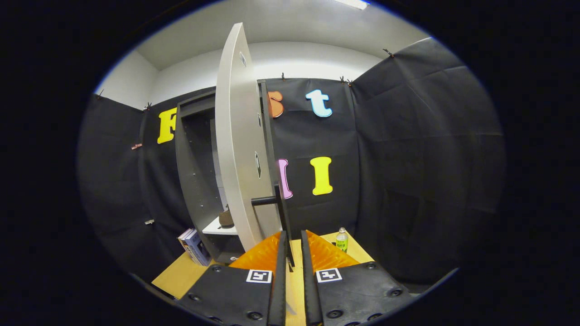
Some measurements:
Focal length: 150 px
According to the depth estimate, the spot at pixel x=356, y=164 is 1.073 m from the camera.
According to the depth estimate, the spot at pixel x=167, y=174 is 0.818 m from the camera.
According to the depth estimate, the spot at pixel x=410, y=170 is 0.650 m from the camera.
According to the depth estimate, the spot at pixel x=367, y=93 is 0.855 m from the camera.
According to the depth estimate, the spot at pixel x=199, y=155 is 0.605 m from the camera.
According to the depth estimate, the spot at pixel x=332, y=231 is 1.103 m from the camera.
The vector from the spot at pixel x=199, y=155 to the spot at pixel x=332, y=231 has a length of 1.138 m.
